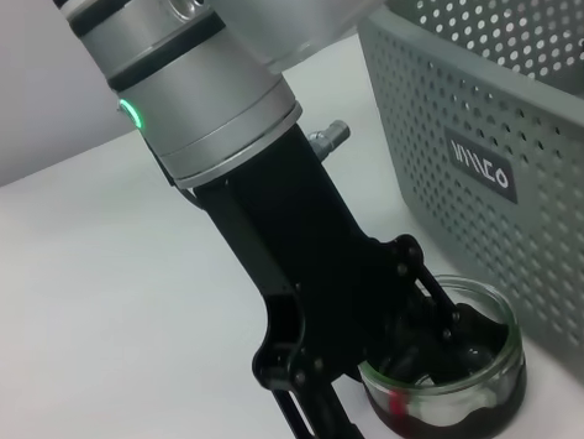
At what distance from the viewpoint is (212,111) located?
0.264m

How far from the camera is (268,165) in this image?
274 millimetres

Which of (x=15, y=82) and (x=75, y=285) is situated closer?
(x=75, y=285)

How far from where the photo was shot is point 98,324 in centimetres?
50.2

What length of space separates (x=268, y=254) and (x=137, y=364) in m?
0.209

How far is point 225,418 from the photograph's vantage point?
15.67 inches

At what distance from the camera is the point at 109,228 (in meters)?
0.606

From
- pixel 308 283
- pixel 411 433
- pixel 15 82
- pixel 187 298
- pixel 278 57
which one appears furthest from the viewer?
pixel 15 82

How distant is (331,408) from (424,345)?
0.053 meters

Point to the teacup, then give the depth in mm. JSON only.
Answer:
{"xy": [471, 386], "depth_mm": 318}

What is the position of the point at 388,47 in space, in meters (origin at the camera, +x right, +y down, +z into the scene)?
(0.049, -0.088, 0.384)

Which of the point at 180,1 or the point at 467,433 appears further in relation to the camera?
the point at 467,433

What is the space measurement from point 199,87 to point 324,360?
0.381ft

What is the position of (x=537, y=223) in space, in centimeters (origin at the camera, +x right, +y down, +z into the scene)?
(10.1, 0.1, 31.3)

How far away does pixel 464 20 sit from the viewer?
1.640 ft

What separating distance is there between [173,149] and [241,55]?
42 millimetres

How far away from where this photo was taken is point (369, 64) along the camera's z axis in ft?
1.401

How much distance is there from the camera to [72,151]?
79.2cm
